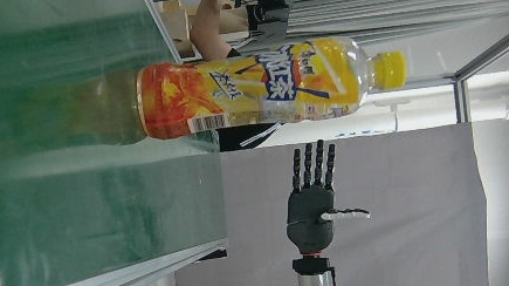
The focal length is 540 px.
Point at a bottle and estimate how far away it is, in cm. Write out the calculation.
Position in the image: (314, 79)
Opposite edges: (267, 51), (277, 121)
Size in the image = √((277 − 267)² + (121 − 51)²) = 71 px
True size ≈ 5.5 cm
Depth = focal length × true size / size in the image = 540 × 5.5 / 71 = 41.8 cm
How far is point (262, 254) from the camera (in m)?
1.687
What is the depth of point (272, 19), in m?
2.062
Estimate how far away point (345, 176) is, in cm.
165.4
